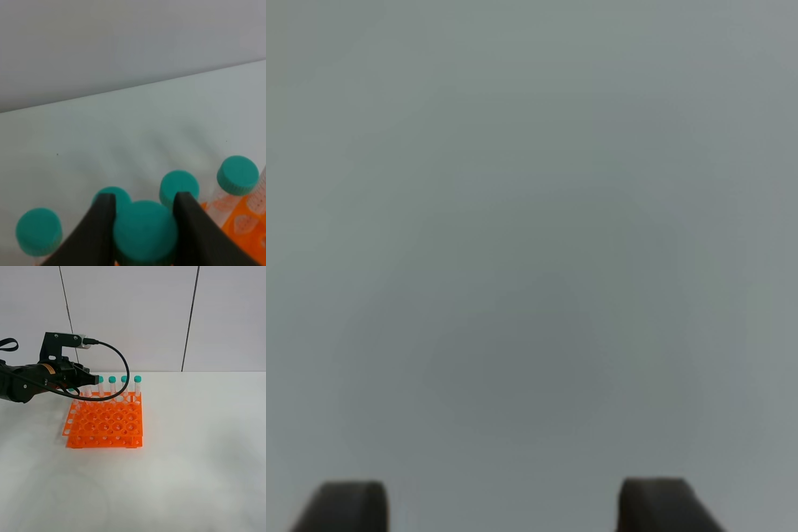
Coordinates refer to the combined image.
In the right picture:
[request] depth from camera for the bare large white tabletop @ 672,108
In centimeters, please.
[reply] Approx. 48.1 centimeters.
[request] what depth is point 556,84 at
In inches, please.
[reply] Approx. 19.2 inches.
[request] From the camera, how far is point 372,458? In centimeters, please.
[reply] Approx. 38.6 centimeters.
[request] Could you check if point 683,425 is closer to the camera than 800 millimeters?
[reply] Yes.
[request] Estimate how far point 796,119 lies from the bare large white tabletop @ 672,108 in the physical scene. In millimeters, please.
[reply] Approx. 45 millimeters.
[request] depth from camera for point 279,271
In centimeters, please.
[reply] Approx. 42.9 centimeters.
